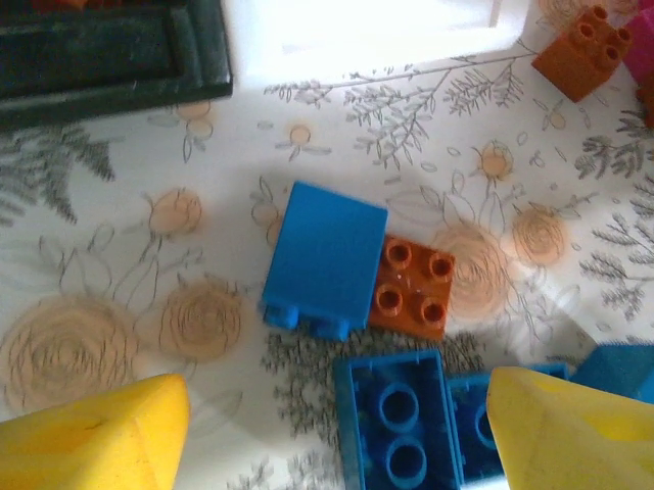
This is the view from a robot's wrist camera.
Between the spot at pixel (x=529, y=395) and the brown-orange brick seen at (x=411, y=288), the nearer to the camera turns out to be the spot at pixel (x=529, y=395).
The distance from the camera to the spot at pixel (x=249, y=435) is 5.2 inches.
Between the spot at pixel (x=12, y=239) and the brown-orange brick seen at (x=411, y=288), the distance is 5.2 inches.
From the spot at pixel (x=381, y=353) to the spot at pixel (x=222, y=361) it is 2.3 inches.
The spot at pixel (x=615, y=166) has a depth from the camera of 7.8 inches.
